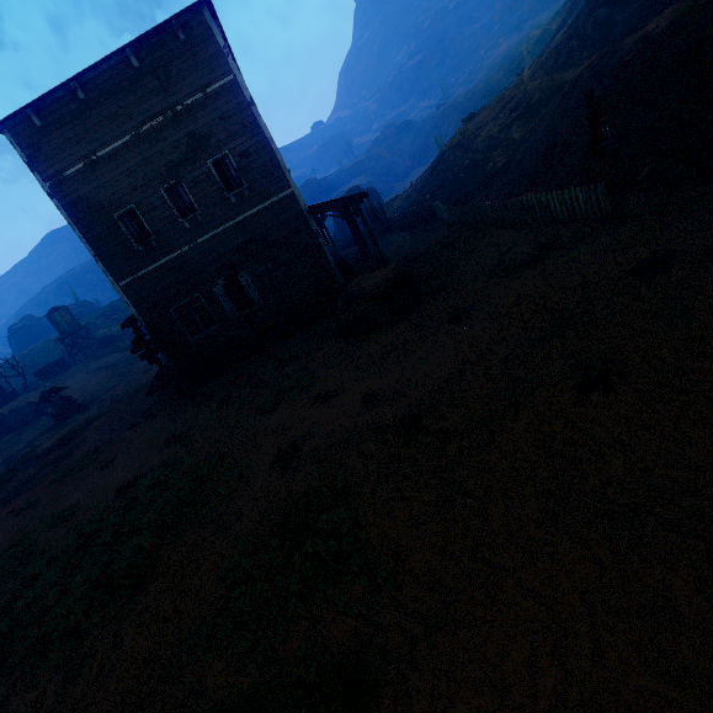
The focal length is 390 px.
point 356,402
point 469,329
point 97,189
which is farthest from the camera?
point 97,189

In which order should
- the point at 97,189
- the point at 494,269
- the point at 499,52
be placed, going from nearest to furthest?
1. the point at 494,269
2. the point at 97,189
3. the point at 499,52

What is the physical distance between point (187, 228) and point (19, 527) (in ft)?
37.3

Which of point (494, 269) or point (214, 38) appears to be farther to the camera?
point (214, 38)

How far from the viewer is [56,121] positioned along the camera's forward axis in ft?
43.6

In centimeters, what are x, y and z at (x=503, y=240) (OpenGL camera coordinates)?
(504, 397, -1386)

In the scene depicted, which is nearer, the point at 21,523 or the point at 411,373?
the point at 411,373

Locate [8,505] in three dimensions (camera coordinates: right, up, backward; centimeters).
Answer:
(-1336, -573, -1451)

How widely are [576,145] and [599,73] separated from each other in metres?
2.49

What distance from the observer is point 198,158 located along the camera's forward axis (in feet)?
46.5

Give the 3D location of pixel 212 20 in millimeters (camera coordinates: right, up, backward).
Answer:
(-4738, 11019, -13015)

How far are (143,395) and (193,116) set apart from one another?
1399cm

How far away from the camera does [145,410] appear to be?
1740 cm

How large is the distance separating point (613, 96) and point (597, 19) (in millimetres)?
14856

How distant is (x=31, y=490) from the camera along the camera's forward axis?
14775 millimetres

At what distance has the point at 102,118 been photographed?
13.4 m

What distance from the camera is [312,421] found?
852cm

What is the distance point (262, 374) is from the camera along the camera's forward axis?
1342 cm

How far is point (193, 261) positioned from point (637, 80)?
50.2 feet

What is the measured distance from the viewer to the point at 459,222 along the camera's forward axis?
753 inches

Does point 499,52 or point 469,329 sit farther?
point 499,52

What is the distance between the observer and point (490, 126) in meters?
27.2

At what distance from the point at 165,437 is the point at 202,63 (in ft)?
41.3
